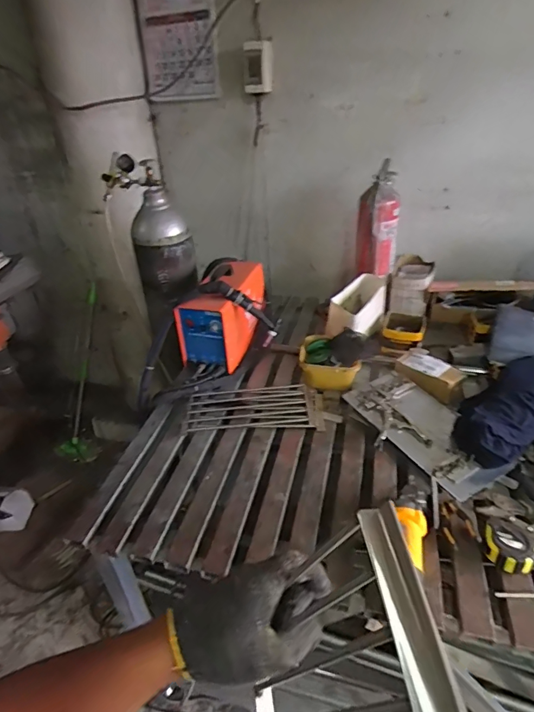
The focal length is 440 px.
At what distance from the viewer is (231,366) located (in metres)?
1.313

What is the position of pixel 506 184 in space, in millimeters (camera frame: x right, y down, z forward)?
(797, -574, 1467)

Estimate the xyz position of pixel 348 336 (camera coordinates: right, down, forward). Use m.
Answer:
(0.237, -0.057, 1.278)

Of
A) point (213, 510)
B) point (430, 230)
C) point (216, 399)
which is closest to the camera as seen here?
point (213, 510)

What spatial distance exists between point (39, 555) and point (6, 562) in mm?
133

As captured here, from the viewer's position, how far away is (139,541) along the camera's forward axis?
0.902m

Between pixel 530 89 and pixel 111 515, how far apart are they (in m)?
1.625

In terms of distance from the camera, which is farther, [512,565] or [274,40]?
[274,40]

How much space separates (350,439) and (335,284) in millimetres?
815

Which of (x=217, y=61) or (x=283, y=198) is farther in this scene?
(x=283, y=198)

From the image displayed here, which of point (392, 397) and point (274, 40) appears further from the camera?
point (274, 40)

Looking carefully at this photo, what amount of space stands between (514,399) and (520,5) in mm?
1049

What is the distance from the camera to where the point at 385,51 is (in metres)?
1.279

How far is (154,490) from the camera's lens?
39.67 inches

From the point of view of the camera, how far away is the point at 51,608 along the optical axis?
1.635 meters

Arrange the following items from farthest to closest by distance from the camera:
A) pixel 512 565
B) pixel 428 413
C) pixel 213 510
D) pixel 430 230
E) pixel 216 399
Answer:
pixel 430 230, pixel 216 399, pixel 428 413, pixel 213 510, pixel 512 565

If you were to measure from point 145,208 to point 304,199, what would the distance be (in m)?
0.586

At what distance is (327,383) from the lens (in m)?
1.250

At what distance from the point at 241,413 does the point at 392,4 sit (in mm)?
1227

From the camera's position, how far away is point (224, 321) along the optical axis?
1.219 meters

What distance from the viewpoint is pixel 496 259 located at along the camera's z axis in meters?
1.606

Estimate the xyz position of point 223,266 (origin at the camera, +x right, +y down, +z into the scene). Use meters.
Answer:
(-0.142, -0.291, 1.402)

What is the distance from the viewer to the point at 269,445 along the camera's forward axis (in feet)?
3.639
